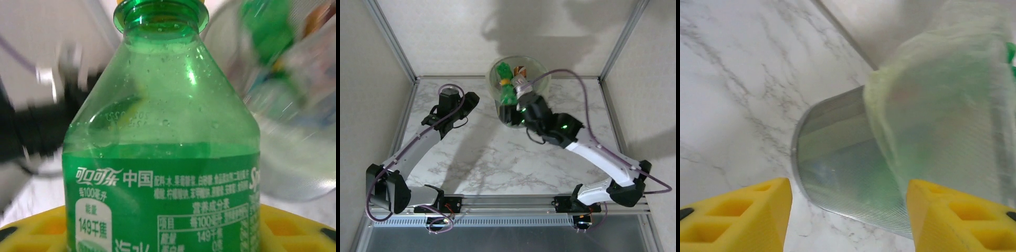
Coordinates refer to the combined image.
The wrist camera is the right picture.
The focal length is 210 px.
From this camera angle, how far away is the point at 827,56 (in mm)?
421

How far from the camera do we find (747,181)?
27.7 centimetres

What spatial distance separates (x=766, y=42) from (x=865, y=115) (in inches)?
8.47

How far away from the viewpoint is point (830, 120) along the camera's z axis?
0.273 meters

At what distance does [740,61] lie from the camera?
289 millimetres

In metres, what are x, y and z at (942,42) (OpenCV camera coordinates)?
(0.074, -0.065, 0.159)

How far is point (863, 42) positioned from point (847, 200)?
40.0cm

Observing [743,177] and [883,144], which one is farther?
[743,177]

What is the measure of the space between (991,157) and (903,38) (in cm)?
41.7

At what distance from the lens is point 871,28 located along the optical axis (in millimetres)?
476

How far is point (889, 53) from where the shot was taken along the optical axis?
530 millimetres

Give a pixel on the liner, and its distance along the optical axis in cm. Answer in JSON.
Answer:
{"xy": [942, 104], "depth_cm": 15.0}

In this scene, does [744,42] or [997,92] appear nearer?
[997,92]

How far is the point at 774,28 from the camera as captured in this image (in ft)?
1.104

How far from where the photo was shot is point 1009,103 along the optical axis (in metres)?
0.131

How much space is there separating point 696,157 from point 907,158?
0.237 metres

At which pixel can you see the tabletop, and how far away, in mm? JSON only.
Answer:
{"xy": [732, 79], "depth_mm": 279}

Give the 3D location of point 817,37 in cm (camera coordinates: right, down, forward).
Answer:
(-6.0, -17.4, 40.6)

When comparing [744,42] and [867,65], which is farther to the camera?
[867,65]
